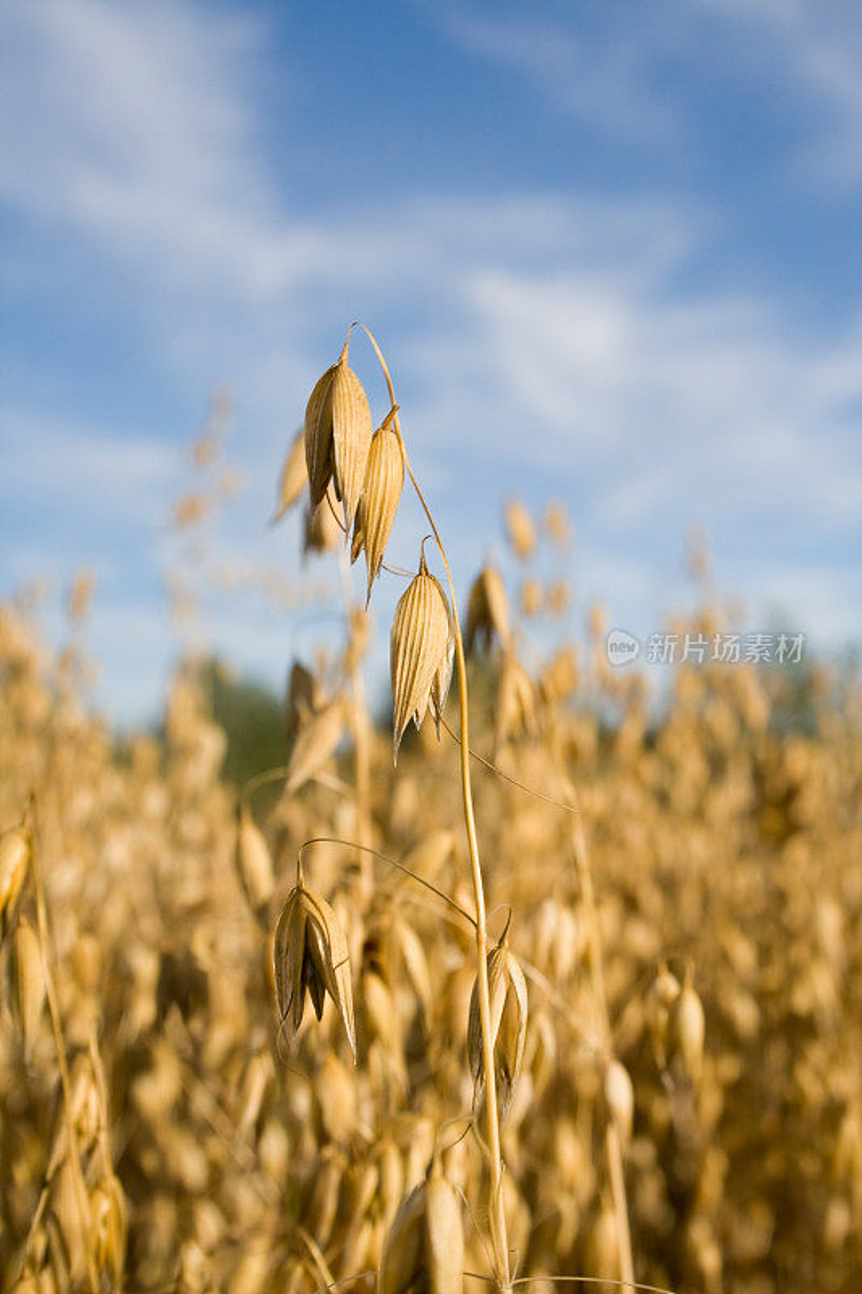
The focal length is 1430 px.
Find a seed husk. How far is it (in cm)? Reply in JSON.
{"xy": [419, 652], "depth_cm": 17.7}
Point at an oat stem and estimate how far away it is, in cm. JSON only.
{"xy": [477, 880], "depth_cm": 16.5}
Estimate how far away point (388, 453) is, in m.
0.18
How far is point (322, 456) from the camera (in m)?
0.18
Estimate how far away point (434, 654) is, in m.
0.18
